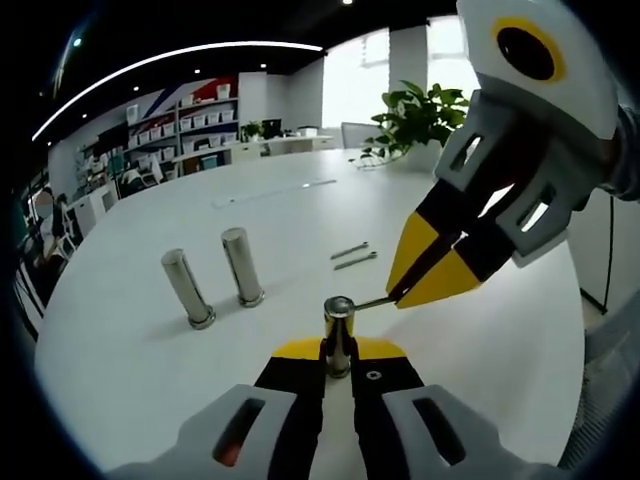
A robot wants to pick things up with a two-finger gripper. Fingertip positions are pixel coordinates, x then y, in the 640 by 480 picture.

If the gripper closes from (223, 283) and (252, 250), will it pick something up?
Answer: Yes

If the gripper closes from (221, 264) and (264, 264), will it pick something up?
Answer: Yes

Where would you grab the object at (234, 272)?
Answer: [[217, 273], [266, 259]]

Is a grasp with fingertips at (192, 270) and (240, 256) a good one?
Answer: No

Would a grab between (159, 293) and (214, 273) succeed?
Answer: Yes

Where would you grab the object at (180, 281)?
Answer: [[162, 296], [211, 279]]

